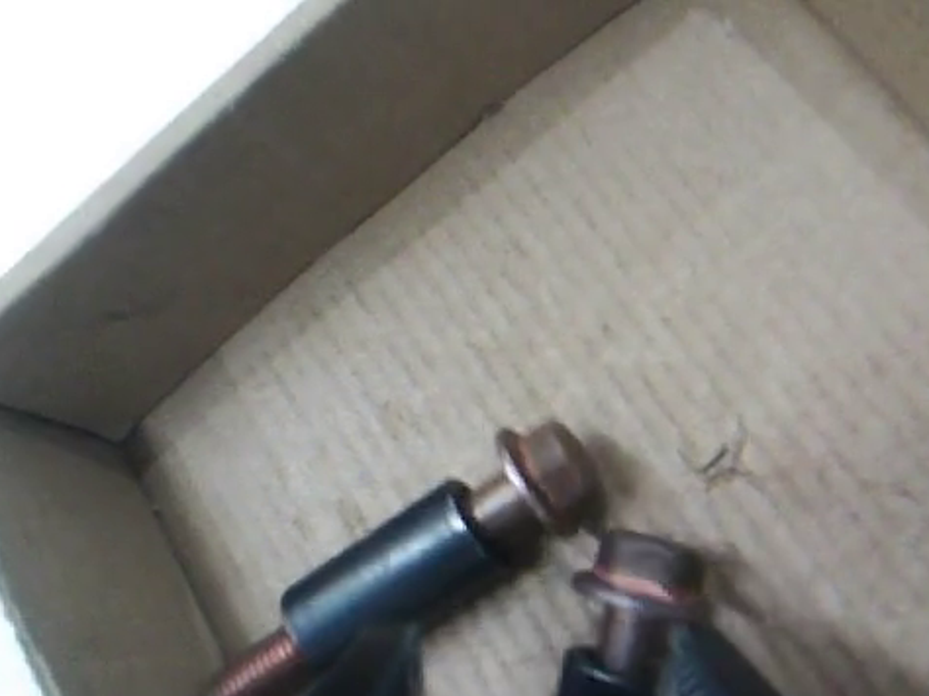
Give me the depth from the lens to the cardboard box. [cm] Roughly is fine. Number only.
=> 15
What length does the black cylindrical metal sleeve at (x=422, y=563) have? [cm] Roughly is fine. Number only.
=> 3
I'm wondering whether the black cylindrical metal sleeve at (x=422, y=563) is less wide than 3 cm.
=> Yes.
